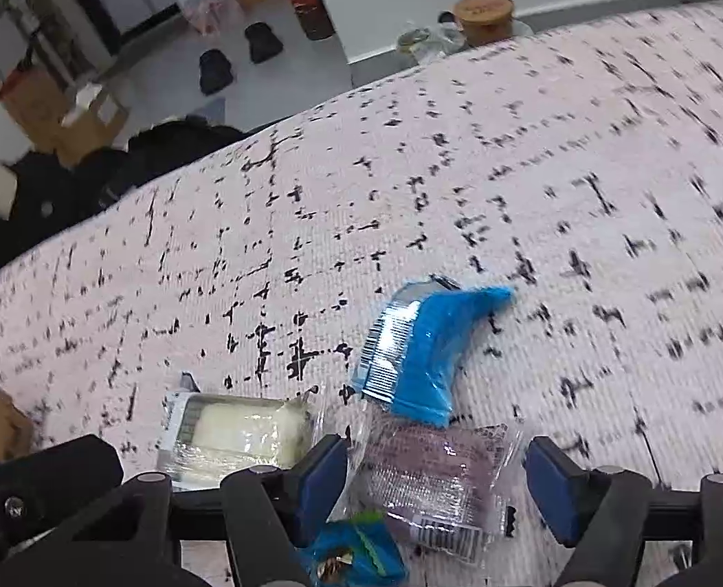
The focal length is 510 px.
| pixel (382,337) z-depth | 16.9 cm |
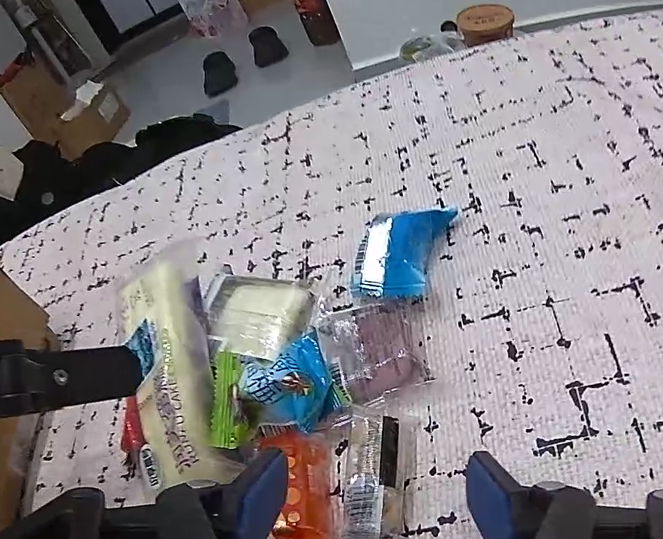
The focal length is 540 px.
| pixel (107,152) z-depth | 147.6 cm |
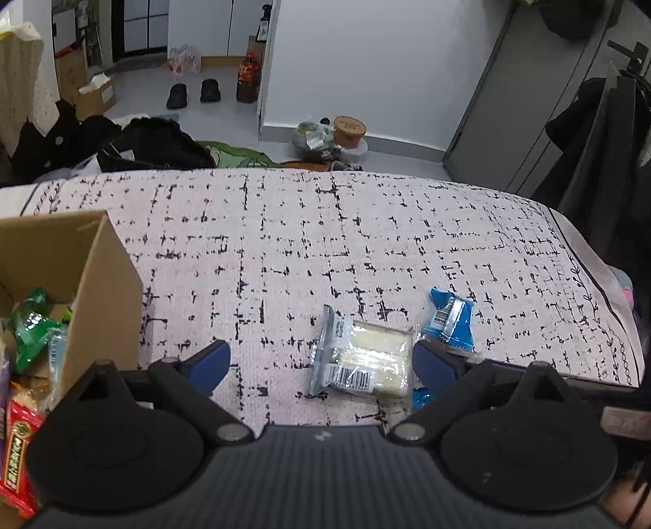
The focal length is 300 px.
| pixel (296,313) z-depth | 24.4 cm |
